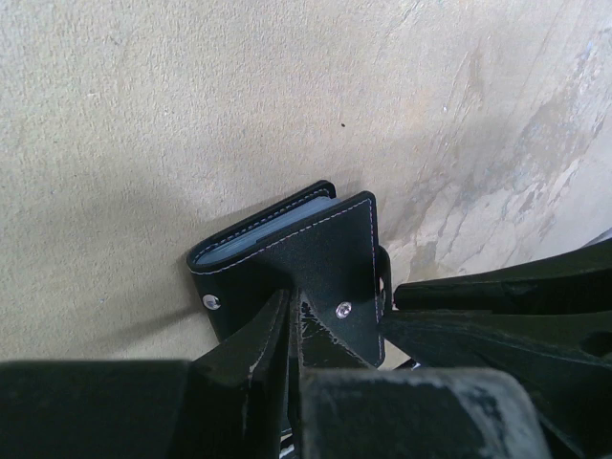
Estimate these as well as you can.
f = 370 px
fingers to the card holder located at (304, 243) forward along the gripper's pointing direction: 1.4 cm.
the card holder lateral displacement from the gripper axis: Right by 0.6 cm.
